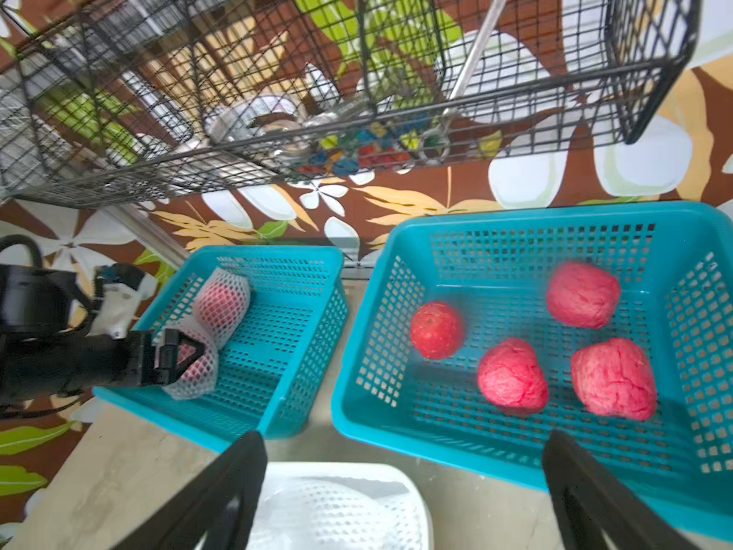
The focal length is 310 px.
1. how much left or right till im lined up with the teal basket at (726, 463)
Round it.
25 cm right
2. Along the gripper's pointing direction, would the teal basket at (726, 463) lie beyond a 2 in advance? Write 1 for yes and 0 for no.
1
